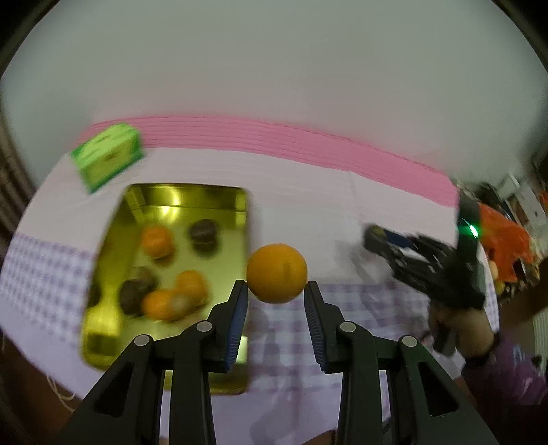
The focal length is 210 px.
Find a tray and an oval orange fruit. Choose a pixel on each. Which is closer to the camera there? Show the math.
Tray: pixel (175, 206), depth ≈ 30.9 cm
Oval orange fruit: pixel (276, 274), depth ≈ 11.5 cm
Compare the depths: 11.5 < 30.9
Answer: oval orange fruit
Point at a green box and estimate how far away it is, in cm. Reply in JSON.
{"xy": [115, 149], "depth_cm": 29.3}
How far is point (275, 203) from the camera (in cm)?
35.6
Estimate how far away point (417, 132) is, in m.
0.452
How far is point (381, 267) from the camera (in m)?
0.325
